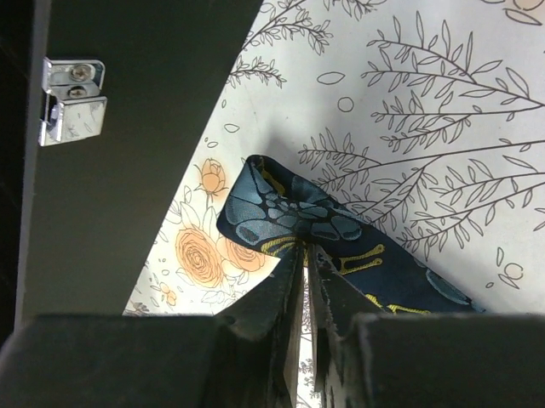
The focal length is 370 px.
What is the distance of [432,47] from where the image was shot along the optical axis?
0.111 m

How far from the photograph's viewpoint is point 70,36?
0.102m

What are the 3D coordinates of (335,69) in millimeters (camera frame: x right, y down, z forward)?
(23, -49, 133)

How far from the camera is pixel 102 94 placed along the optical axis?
0.122 m

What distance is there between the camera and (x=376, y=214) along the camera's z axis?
0.141 meters

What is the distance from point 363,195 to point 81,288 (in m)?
0.172

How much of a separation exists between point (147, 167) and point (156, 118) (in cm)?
2.9

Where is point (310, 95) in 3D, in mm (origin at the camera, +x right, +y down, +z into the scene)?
(15, -42, 143)

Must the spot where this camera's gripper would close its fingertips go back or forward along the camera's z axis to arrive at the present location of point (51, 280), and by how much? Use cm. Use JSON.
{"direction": "forward", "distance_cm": 4.1}

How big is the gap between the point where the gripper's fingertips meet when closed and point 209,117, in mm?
80

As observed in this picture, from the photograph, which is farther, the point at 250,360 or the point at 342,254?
the point at 342,254

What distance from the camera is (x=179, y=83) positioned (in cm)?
14.5

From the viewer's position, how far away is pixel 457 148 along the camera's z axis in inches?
4.54

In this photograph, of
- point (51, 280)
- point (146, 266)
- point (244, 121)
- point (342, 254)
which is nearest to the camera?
point (342, 254)

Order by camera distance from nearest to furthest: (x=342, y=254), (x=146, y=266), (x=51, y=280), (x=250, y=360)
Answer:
(x=250, y=360)
(x=342, y=254)
(x=51, y=280)
(x=146, y=266)

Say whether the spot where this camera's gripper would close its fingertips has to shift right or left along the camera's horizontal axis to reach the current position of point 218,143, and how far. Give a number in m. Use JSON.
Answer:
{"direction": "left", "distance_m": 0.039}

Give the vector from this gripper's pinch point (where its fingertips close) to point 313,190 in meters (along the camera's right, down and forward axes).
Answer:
(0.003, -0.025, 0.000)

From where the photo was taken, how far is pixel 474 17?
10.2cm

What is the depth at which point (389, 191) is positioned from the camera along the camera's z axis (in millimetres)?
135

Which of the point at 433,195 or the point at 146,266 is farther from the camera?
the point at 146,266

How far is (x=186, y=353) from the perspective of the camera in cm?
3.4

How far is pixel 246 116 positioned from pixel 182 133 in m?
0.031

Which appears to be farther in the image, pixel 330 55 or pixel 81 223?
pixel 81 223

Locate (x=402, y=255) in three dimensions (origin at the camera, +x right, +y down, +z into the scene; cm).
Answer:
(5.0, 2.0, 13.6)

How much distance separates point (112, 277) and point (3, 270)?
3.26 inches

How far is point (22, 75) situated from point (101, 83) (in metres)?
0.079

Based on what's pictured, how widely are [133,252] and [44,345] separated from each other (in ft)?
0.683
